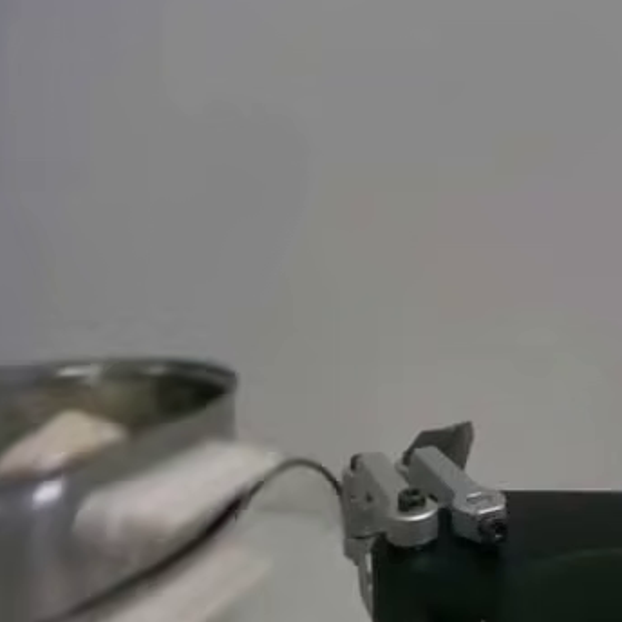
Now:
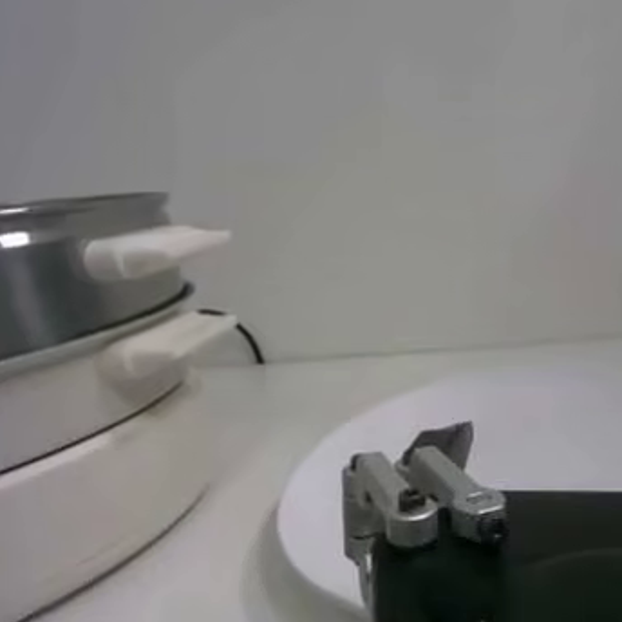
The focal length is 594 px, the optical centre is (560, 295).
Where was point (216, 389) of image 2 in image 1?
[290, 563]
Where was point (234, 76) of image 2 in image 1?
[366, 224]
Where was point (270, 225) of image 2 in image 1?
[378, 381]
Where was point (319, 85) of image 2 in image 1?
[448, 240]
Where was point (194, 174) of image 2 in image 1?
[315, 318]
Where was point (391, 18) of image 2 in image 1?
[533, 175]
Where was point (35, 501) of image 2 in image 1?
out of view
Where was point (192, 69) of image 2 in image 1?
[329, 213]
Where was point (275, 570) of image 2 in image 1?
out of view
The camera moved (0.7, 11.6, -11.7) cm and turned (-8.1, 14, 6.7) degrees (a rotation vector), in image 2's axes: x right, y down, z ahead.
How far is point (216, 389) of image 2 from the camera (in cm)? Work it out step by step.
Same point in image 1: (290, 563)
Lens distortion: small
Without the rotation = (290, 563) rotated by (8.1, -14, -6.7) degrees = (147, 538)
Shift in y = 538 - 389 = 149 px
Pixels from centre = 538 - 295 = 243 px
Depth = (focal length * move down - pixels from centre * move ahead) / shift = (594 * 11.6 - 243 * (-11.7)) / 149 = (6890.4 - (-2843.1)) / 149 = 9733.5 / 149 = 65.3 cm
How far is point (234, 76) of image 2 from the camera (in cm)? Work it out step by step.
Same point in image 1: (366, 224)
Lens distortion: small
Without the rotation = (366, 224) rotated by (8.1, -14, -6.7) degrees = (166, 158)
Shift in y = 158 - 76 = 82 px
Pixels from centre = 158 - 295 = -137 px
Depth = (focal length * move down - pixels from centre * move ahead) / shift = (594 * 11.6 - (-137) * (-11.7)) / 82 = (6890.4 - 1602.9) / 82 = 5287.5 / 82 = 64.5 cm
